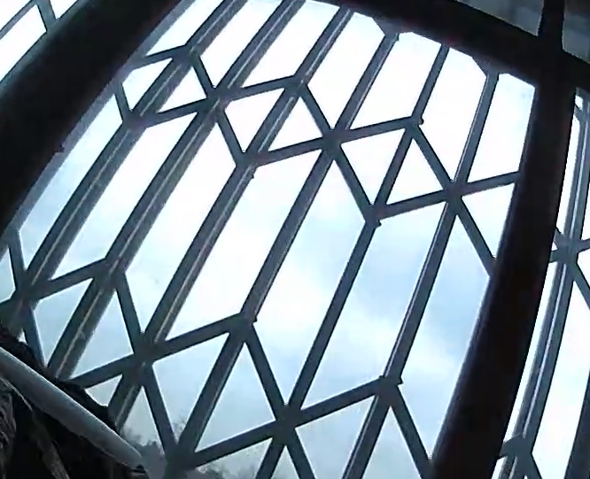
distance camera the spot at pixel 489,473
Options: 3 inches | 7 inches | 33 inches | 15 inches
33 inches

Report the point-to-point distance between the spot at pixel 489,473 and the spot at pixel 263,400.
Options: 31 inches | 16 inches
16 inches

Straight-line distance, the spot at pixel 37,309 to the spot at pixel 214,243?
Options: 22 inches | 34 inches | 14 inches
14 inches

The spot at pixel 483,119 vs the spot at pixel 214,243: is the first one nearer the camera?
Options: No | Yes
No

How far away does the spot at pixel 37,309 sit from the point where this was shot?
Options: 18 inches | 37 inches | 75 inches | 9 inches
37 inches

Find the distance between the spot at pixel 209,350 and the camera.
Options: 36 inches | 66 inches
36 inches

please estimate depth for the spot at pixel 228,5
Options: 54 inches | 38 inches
54 inches

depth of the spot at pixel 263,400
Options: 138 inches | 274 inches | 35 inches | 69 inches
35 inches

